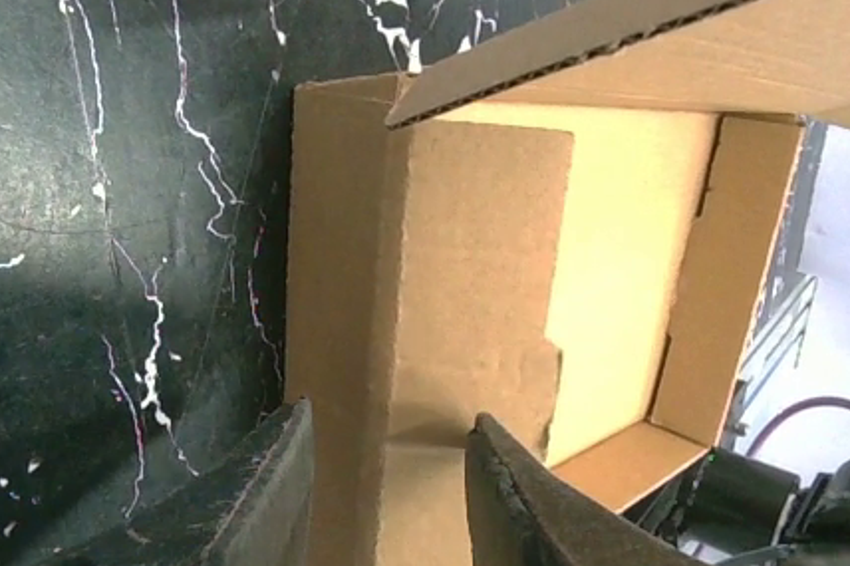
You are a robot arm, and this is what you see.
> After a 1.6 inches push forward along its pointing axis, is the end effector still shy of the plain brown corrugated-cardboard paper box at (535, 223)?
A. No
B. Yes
A
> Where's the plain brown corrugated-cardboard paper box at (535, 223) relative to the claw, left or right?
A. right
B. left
A
